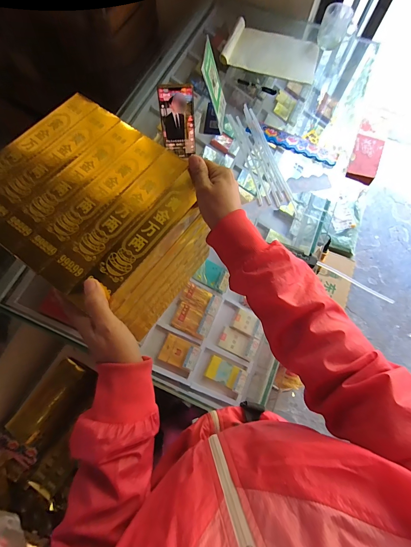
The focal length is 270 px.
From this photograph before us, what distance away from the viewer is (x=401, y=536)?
16.4 centimetres

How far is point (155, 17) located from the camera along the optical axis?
3.243ft

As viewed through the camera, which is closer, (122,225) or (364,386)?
(364,386)

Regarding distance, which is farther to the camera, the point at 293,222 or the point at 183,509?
the point at 293,222

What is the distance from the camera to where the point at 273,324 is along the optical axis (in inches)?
12.63

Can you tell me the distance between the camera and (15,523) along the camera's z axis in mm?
645

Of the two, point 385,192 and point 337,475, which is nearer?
point 337,475

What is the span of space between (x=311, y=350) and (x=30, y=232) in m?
0.353

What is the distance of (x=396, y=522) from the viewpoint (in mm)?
168

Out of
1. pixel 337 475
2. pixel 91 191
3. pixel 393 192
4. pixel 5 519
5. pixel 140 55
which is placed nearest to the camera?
pixel 337 475

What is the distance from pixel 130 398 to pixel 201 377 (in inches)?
16.15

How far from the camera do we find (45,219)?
332 mm

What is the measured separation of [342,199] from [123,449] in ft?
3.046

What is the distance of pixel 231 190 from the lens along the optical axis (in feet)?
1.107

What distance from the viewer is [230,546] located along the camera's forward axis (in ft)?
0.623

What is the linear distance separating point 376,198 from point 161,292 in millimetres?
1592

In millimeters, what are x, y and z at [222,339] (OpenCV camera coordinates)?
(45, 173, 707)

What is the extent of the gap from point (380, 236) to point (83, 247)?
1610 millimetres

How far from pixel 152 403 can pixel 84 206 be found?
0.251 metres

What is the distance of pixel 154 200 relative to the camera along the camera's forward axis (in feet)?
1.144

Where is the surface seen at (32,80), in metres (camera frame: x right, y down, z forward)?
(-0.838, -0.937, 1.305)

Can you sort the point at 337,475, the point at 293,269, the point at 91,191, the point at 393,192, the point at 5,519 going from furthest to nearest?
the point at 393,192 → the point at 5,519 → the point at 91,191 → the point at 293,269 → the point at 337,475

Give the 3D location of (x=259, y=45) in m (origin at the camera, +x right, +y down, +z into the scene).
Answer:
(0.159, -0.672, 0.795)
